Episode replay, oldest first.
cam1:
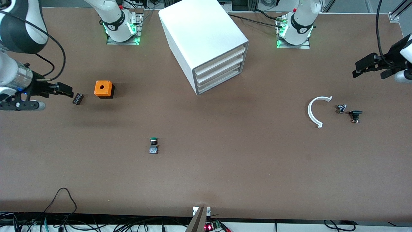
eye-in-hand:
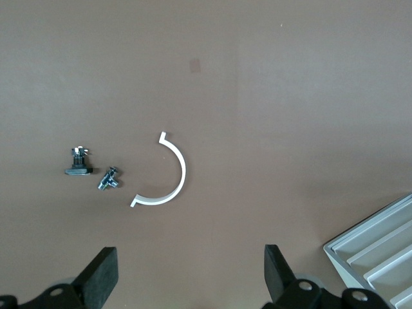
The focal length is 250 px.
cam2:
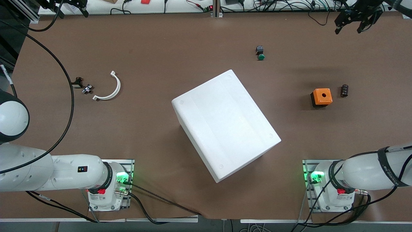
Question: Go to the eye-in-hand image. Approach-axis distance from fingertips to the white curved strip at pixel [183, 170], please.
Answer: Roughly 43.5 centimetres ahead of the tips.

